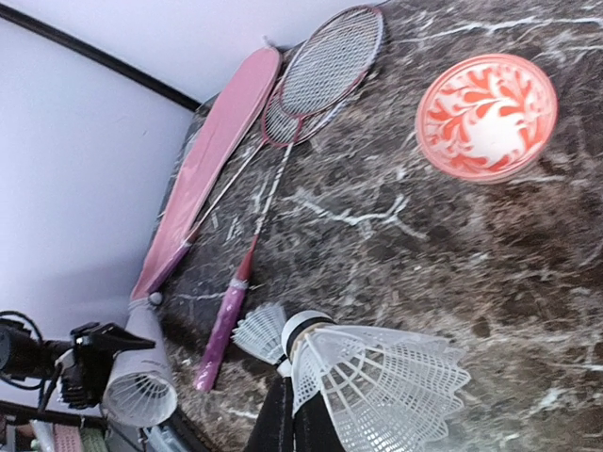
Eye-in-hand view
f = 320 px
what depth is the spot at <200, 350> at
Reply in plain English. That's 47.1 centimeters.
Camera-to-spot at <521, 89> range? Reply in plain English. Maybe 19.9 centimeters.
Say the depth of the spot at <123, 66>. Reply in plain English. Approximately 77.8 centimeters.
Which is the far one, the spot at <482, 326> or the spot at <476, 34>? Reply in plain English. It would be the spot at <476, 34>.
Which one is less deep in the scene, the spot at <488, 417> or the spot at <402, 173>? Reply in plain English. The spot at <488, 417> sits closer.
